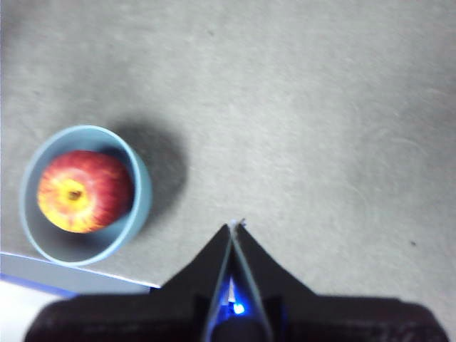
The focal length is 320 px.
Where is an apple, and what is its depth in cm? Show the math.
Position in the image: (84, 194)
Endpoints: (85, 150), (85, 232)
Apparent span = 232 - 150 = 82 px
True span ≈ 7.1 cm
Depth = focal length · true span / apparent span = 320 · 7.1 / 82 = 27.7 cm
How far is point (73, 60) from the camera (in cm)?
37.5
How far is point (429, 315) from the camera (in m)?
0.06
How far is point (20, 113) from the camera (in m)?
0.38
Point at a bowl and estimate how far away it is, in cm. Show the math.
Position in the image: (68, 249)
Endpoints: (32, 245), (131, 147)
Apparent span = √((131 - 32)² + (245 - 147)²) = 139 px
True span ≈ 11.8 cm
Depth = focal length · true span / apparent span = 320 · 11.8 / 139 = 27.2 cm
